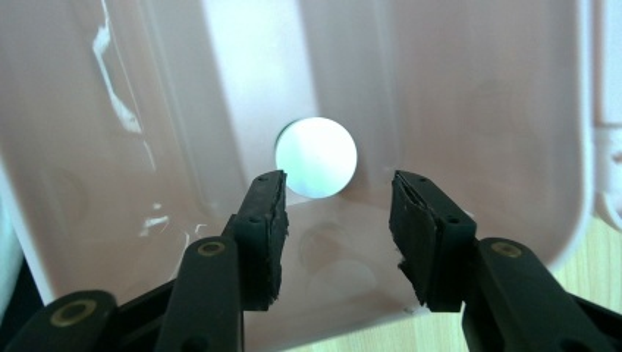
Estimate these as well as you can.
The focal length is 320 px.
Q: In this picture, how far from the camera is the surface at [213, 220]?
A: about 8.2 in
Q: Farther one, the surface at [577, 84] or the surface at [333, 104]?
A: the surface at [333, 104]
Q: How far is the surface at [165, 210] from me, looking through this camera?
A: about 8.1 in
